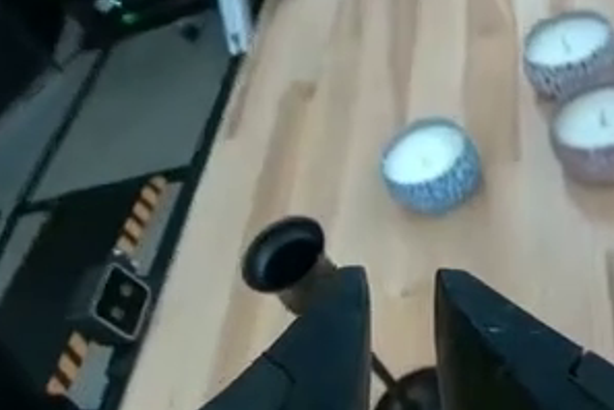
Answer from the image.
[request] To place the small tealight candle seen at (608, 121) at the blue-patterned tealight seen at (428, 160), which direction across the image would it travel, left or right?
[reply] left
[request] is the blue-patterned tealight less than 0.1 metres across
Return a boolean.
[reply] true
